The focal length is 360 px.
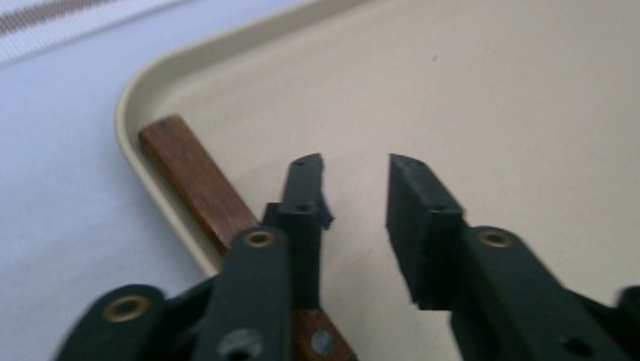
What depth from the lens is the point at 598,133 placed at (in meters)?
0.180

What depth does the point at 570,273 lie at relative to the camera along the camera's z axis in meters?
0.140

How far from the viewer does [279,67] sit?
155 mm

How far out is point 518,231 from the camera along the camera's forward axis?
0.143 metres

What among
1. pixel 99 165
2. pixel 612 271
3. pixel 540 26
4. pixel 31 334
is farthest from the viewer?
pixel 540 26

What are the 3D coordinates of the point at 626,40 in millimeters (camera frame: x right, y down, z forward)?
(196, -90, 227)

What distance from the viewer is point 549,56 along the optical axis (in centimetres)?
20.2

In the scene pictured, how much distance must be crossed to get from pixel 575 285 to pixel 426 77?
10.8 cm

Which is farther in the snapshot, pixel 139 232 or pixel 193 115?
pixel 193 115

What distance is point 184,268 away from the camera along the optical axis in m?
0.112

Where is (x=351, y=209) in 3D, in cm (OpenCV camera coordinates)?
(1.1, 1.1, 13.2)

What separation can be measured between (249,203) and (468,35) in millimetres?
156

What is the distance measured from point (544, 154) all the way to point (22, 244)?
207 millimetres

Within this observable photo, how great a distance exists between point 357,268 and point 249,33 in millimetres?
105

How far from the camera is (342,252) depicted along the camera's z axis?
0.124 m

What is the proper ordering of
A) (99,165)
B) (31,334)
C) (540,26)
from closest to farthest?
1. (31,334)
2. (99,165)
3. (540,26)

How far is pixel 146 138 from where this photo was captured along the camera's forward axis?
115mm

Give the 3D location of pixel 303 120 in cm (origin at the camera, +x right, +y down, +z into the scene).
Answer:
(-0.7, -2.5, 14.6)

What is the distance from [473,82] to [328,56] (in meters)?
0.075

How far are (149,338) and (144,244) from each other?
7.1 centimetres

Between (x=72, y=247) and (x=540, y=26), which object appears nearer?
(x=72, y=247)

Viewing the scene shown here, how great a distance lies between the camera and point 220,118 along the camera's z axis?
5.43 inches

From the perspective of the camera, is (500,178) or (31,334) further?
(500,178)
